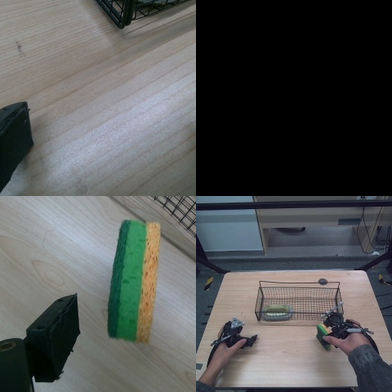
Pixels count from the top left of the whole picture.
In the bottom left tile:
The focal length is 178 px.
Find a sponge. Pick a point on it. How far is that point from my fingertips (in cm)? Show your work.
Where the fingertips would meet: at (138, 304), depth ≈ 11.2 cm
Sponge: at (133, 282), depth ≈ 10.3 cm
Forward = object depth - fingertip depth = 10.3 - 11.2 = -0.9 cm
Right of the fingertips ≈ -0.3 cm
Down from the fingertips ≈ -1.3 cm
Distance = sqrt(forward^2 + right^2 + down^2) = sqrt((-0.9)^2 + (-0.3)^2 + (-1.3)^2) = 1.6 cm
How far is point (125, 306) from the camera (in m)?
0.103
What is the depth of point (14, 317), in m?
0.199
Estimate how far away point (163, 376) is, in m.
0.198
